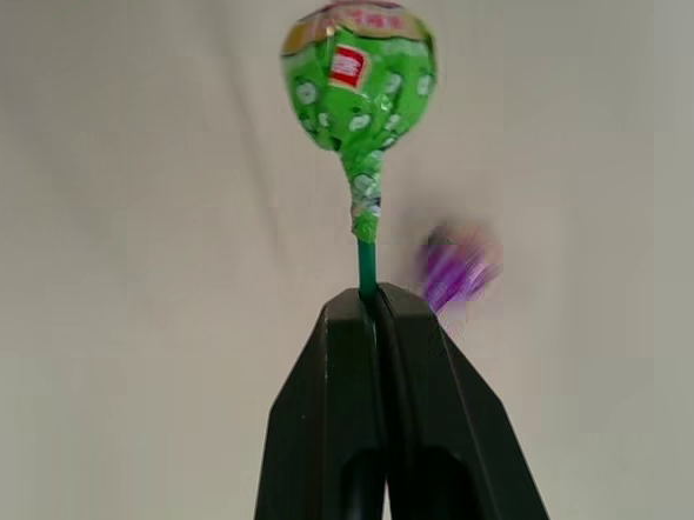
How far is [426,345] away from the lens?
0.233 ft

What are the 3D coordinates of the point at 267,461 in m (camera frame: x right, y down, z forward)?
(-0.011, 0.027, 0.060)

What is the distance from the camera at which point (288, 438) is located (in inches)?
2.41

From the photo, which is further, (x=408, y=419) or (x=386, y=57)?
(x=386, y=57)

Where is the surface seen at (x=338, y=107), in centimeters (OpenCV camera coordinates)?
(-0.2, -2.9, 8.7)

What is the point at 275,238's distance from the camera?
157mm

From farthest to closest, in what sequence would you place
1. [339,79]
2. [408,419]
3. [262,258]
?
[262,258], [339,79], [408,419]

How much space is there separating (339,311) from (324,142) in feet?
0.110

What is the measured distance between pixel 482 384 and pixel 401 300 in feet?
0.073

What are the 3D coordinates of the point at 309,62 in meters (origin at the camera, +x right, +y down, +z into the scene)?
(-0.007, -0.036, 0.085)

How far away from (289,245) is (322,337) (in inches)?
3.39

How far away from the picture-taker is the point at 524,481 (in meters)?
0.058

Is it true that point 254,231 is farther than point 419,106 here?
Yes

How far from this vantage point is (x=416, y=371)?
6.7 centimetres

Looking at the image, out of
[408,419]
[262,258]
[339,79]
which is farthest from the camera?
[262,258]

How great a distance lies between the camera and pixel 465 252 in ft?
0.533

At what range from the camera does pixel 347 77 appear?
8.4cm

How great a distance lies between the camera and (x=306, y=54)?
0.278ft

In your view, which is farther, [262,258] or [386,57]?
[262,258]

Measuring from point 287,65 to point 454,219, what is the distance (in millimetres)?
91

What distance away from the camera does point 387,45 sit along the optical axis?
0.277 ft

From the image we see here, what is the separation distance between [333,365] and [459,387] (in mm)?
18
